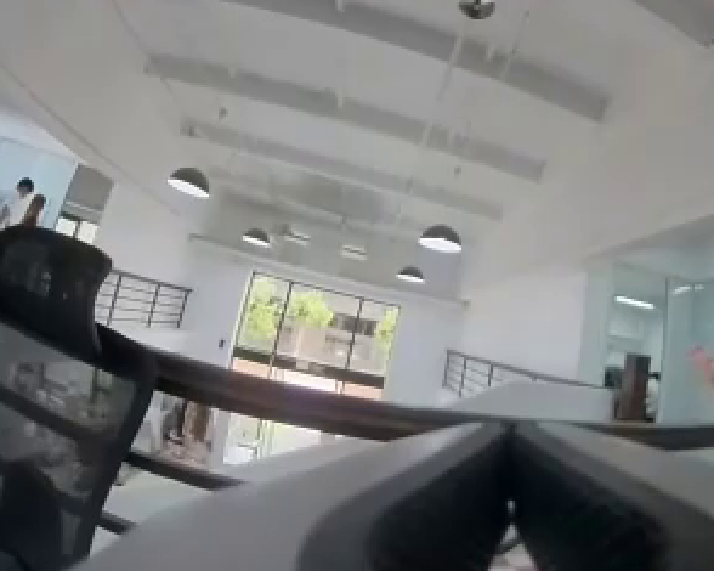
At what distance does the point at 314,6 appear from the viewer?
9.478 feet

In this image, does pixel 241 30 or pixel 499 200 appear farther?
pixel 499 200

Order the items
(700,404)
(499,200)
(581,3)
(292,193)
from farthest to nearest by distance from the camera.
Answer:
1. (292,193)
2. (499,200)
3. (700,404)
4. (581,3)

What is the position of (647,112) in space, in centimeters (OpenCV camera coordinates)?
(239.8, -151.2, 224.9)

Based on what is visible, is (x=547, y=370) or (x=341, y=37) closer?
(x=341, y=37)

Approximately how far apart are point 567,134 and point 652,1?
81.93 inches

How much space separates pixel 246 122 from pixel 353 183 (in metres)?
1.767

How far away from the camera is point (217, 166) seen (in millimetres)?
6198

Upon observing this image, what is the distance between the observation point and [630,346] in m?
3.514

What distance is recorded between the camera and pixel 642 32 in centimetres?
179.3

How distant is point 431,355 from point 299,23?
5.010 m

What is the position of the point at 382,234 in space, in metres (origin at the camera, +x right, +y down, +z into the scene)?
(0.413, -0.868, 6.353)

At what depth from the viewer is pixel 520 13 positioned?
86.57 inches

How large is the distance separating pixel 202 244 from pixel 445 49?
5283mm

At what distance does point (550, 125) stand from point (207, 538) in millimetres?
4270

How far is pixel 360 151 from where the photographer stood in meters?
5.119

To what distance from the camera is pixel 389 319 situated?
6.170 metres

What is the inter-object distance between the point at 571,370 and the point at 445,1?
3.633 m

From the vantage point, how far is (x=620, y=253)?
111.77 inches

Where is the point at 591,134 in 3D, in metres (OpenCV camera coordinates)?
(2.432, -1.649, 3.165)

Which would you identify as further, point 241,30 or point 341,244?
point 341,244

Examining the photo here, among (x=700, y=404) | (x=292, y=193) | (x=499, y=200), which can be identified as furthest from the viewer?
(x=292, y=193)

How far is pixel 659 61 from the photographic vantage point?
76.52 inches
